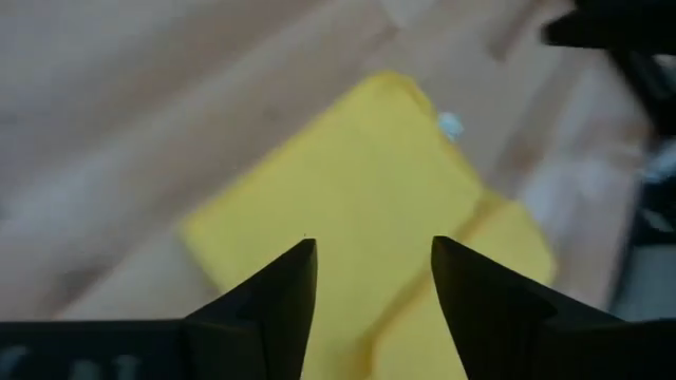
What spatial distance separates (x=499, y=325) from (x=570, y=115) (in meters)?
0.376

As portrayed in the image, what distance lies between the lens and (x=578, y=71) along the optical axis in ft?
1.272

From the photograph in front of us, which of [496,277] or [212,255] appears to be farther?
[212,255]

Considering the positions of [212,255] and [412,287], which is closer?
[212,255]

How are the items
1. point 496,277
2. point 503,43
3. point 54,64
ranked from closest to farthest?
point 496,277 < point 54,64 < point 503,43

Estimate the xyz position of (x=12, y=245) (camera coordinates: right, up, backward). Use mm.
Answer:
(-138, -22, -142)

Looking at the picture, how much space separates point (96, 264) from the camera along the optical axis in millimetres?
153

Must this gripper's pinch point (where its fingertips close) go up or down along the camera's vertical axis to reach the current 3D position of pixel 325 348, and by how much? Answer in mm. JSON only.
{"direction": "down", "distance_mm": 68}

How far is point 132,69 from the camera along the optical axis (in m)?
0.179

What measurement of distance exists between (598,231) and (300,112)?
1.025ft

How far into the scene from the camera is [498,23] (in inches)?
13.28

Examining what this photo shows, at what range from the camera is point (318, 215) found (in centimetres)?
20.6

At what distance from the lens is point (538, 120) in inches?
12.96

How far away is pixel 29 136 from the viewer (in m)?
0.153

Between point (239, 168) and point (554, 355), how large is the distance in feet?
0.558

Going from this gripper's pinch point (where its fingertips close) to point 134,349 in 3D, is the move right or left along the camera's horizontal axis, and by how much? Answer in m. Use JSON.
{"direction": "left", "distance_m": 0.032}

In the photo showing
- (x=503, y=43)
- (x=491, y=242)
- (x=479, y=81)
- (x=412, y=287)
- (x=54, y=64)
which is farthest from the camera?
(x=503, y=43)

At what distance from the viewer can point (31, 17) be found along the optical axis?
164 mm

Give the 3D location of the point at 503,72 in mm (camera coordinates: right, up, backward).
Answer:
(154, 116, -323)

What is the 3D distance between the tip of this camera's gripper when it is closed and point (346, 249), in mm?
101

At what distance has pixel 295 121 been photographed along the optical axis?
0.702 ft

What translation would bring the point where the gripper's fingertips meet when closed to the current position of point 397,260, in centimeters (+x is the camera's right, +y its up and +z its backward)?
(2.7, -2.4, -11.4)

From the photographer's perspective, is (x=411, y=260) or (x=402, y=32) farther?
(x=402, y=32)

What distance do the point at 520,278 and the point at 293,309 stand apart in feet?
0.165

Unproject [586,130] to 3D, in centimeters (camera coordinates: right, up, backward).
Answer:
(26.5, 6.9, -36.6)

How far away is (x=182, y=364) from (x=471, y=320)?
6.6 centimetres
